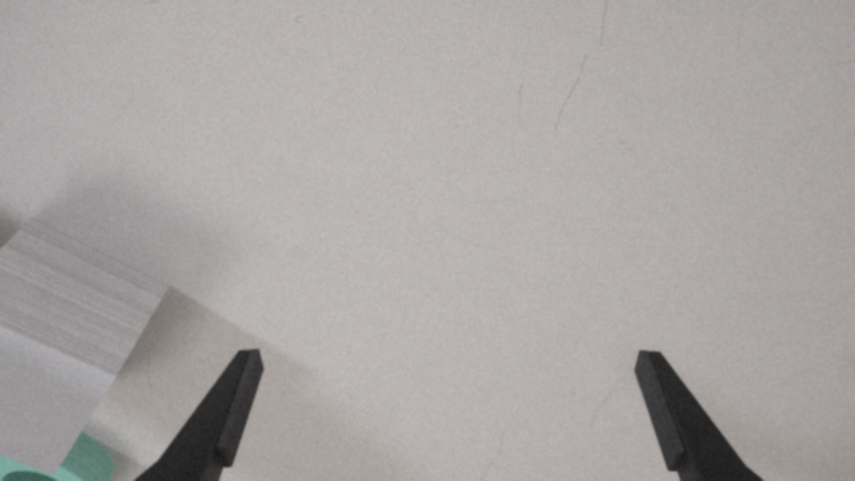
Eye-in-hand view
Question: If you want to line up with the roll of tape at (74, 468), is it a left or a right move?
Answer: left

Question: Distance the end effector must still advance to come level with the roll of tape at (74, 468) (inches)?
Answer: 3.1 inches

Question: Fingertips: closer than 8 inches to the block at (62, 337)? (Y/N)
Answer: Y

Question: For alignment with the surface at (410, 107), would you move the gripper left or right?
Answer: left

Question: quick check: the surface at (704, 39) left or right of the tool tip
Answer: right

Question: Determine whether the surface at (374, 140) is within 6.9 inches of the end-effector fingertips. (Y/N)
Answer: Y

